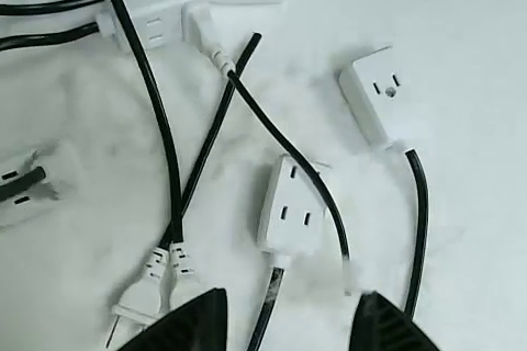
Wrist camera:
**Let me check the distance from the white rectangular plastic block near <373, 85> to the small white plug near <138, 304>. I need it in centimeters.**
16.7

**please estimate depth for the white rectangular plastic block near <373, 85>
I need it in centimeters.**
26.5

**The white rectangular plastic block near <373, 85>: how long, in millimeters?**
47

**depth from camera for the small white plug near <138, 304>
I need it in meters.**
0.243

